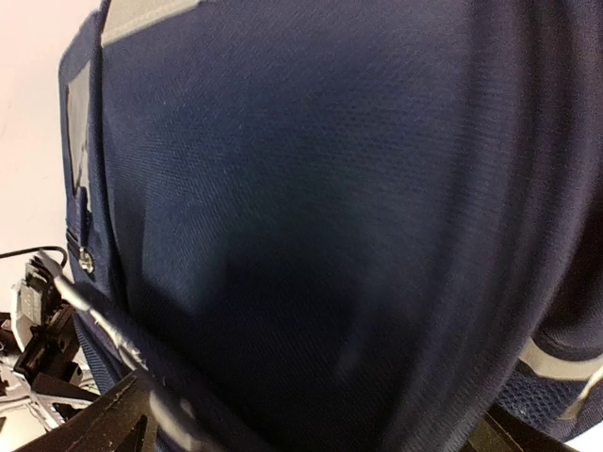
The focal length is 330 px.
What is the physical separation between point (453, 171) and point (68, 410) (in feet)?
1.03

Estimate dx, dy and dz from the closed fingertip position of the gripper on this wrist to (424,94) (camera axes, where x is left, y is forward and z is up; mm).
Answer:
(-28, -27, 82)

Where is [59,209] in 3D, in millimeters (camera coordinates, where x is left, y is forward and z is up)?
(510, 579, 38)

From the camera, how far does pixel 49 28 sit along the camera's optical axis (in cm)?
41.9

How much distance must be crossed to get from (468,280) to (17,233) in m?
0.78

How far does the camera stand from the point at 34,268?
18.7cm

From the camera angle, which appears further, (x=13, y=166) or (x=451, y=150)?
(x=13, y=166)

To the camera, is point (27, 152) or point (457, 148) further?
point (27, 152)

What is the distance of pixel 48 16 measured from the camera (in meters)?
0.41

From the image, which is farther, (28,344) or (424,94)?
(28,344)

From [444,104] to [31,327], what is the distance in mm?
322

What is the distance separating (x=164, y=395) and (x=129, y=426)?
20mm

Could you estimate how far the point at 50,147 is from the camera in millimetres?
519

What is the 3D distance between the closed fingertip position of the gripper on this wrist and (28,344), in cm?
25.8

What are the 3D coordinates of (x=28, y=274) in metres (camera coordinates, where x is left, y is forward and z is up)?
(0.198, 0.184, -0.036)

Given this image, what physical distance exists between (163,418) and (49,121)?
0.67 m

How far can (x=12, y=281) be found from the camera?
52.5 cm

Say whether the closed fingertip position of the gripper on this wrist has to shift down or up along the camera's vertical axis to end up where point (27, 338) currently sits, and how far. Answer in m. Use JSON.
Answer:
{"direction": "down", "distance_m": 0.047}

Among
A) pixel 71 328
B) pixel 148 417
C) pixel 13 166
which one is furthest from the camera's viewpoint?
pixel 13 166

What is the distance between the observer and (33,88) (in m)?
0.45

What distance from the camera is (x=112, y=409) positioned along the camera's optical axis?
0.06 meters

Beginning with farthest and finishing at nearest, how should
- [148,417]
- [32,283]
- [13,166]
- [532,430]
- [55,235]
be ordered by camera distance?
[55,235] → [13,166] → [32,283] → [148,417] → [532,430]

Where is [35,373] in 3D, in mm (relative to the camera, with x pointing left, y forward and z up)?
(218, 192, -123)

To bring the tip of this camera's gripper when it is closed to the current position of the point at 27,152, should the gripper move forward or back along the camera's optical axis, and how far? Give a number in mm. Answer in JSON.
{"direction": "forward", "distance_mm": 392}

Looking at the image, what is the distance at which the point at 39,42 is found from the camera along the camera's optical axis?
0.42 metres

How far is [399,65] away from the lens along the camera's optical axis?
0.07 metres
